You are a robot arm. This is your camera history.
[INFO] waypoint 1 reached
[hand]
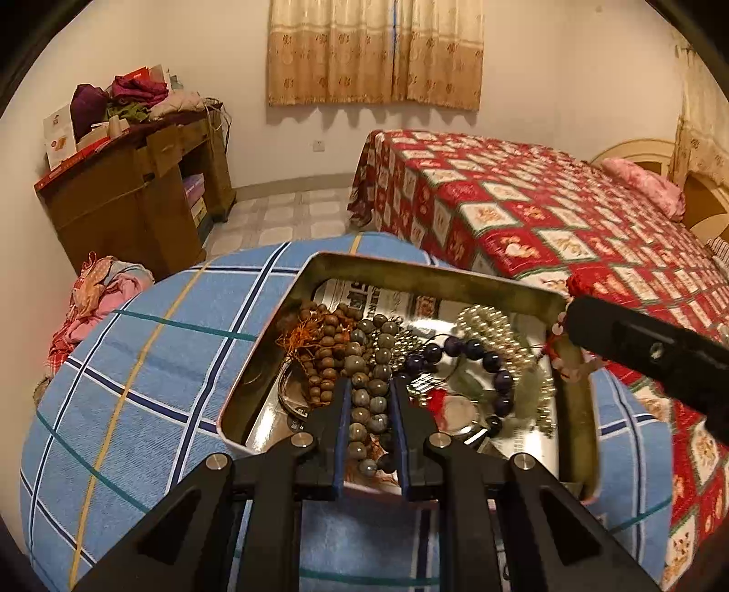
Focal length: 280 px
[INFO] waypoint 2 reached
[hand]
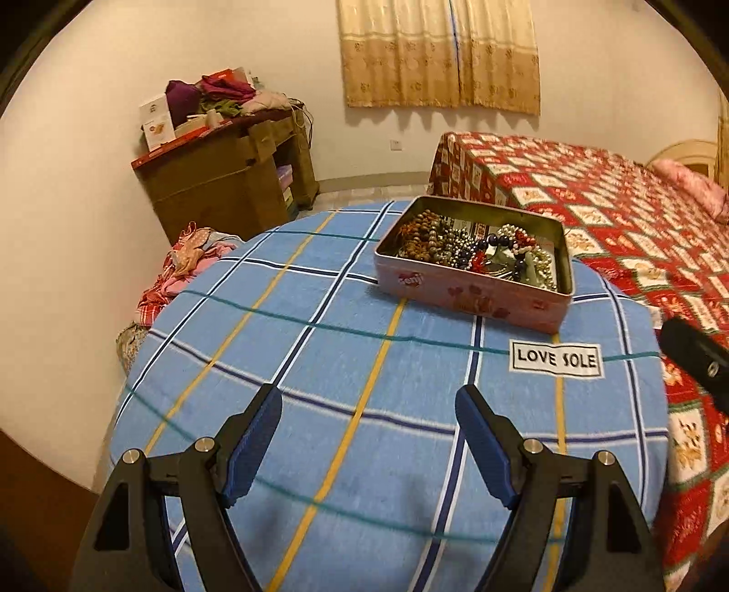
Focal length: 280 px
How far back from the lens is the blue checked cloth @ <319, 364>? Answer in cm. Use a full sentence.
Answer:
The blue checked cloth @ <319, 364> is at a depth of 24 centimeters.
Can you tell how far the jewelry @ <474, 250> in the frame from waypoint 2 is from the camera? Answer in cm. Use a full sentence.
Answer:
Seen from the camera, the jewelry @ <474, 250> in the frame from waypoint 2 lies at a depth of 31 centimeters.
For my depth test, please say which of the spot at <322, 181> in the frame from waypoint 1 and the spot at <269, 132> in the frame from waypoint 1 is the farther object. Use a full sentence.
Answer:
Of the spot at <322, 181> in the frame from waypoint 1 and the spot at <269, 132> in the frame from waypoint 1, the more distant from the viewpoint is the spot at <322, 181> in the frame from waypoint 1.
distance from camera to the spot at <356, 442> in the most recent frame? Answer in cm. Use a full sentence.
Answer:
The distance from the camera to the spot at <356, 442> in the most recent frame is 19 centimeters.
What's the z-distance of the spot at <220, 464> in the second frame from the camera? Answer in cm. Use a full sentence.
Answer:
From where the picture was taken, the spot at <220, 464> in the second frame is about 6 centimeters away.
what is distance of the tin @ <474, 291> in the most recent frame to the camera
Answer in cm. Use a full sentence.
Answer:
The depth of the tin @ <474, 291> in the most recent frame is 24 centimeters.
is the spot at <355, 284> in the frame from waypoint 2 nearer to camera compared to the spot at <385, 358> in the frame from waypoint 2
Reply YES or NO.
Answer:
NO.
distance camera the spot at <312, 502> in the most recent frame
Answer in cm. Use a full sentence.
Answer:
The spot at <312, 502> in the most recent frame is at a depth of 15 centimeters.
